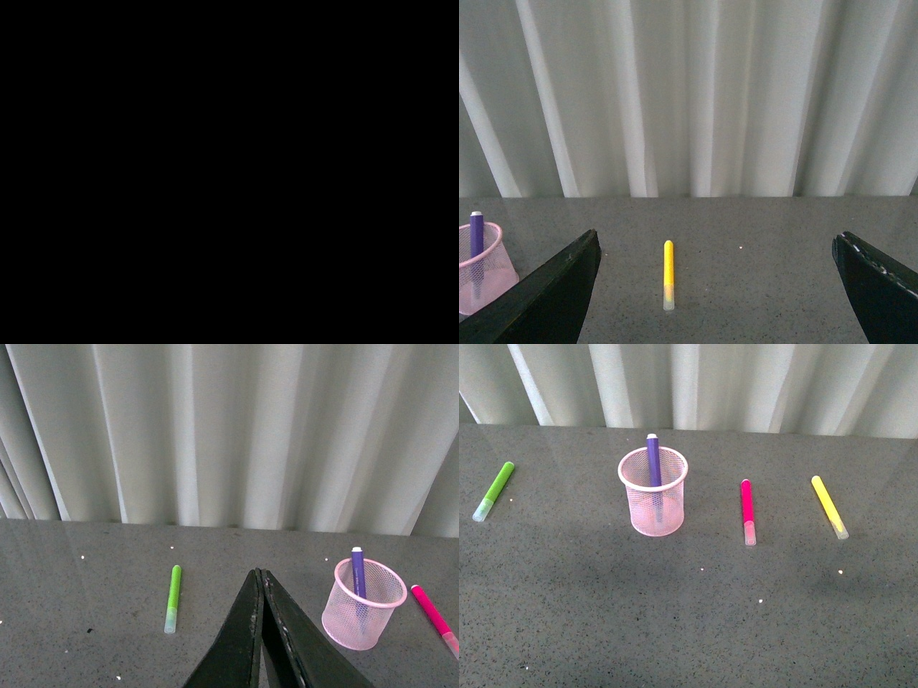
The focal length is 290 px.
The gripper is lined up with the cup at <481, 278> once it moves 276 mm left and 229 mm down.
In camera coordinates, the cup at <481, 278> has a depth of 366 mm.
